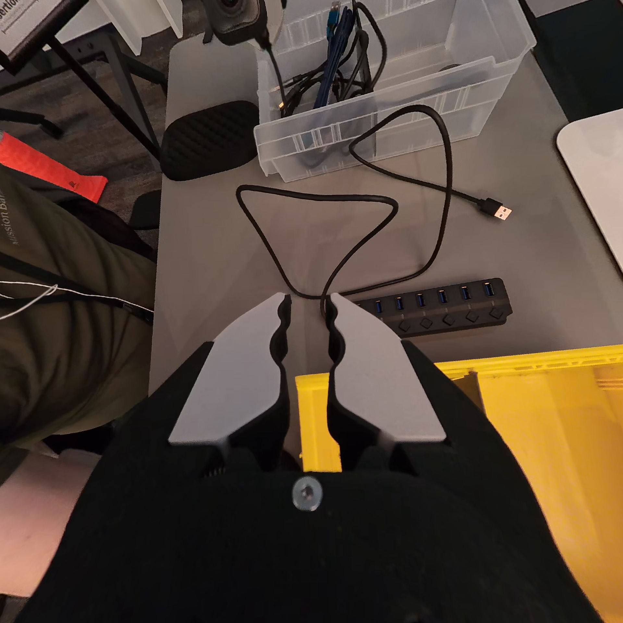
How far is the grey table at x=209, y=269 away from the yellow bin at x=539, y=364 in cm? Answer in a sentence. Taking depth into account, the grey table at x=209, y=269 and the yellow bin at x=539, y=364 are 38.1 cm apart.
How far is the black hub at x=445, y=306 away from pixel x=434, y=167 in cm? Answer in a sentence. Taking depth into account, the black hub at x=445, y=306 and pixel x=434, y=167 are 19.7 cm apart.
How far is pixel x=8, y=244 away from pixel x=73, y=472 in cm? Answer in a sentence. Taking depth into account, pixel x=8, y=244 and pixel x=73, y=472 are 26.4 cm apart.
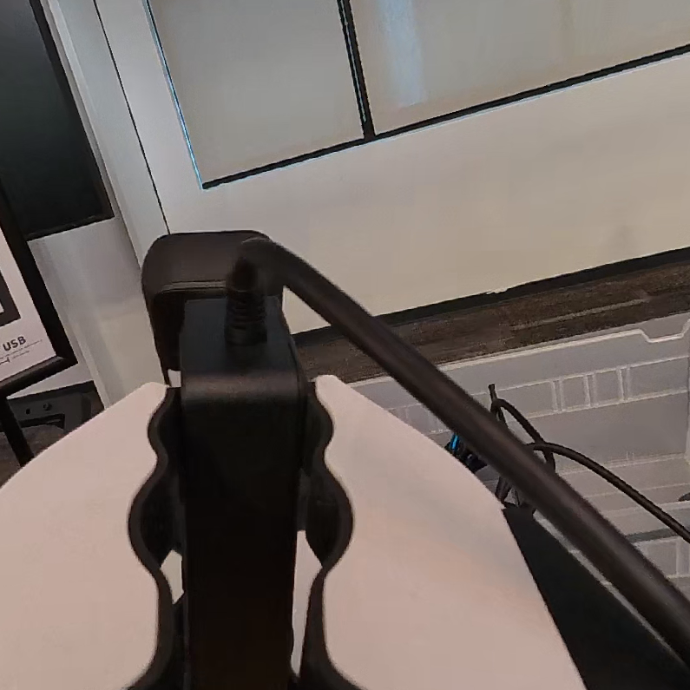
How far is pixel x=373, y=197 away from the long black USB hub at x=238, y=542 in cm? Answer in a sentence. Taking depth into account, pixel x=373, y=197 and the long black USB hub at x=238, y=542 are 289.0 cm apart.
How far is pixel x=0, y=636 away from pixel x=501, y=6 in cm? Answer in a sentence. Taking depth into account, pixel x=0, y=636 and pixel x=501, y=6 are 305.3 cm apart.
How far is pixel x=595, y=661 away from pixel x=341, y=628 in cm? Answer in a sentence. Taking depth into account, pixel x=595, y=661 and pixel x=341, y=628 are 2.7 cm apart.
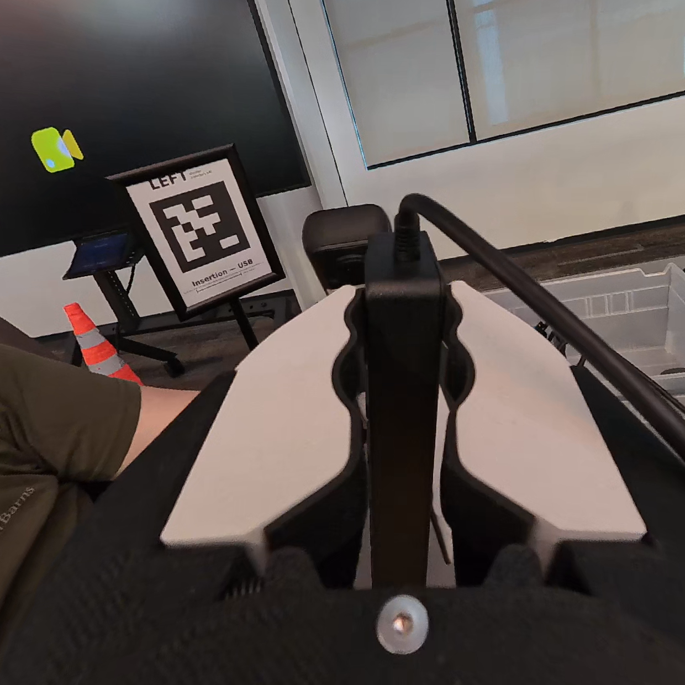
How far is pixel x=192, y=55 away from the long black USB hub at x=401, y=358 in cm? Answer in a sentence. Taking depth into account, pixel x=192, y=55 and the long black USB hub at x=401, y=358 are 160.8 cm apart.
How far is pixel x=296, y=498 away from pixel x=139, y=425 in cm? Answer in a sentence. Taking depth into account, pixel x=296, y=498 and pixel x=139, y=425 are 44.9 cm apart.
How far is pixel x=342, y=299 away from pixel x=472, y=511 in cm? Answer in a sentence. Taking depth into account, pixel x=342, y=299 and pixel x=472, y=511 are 6.5 cm apart.
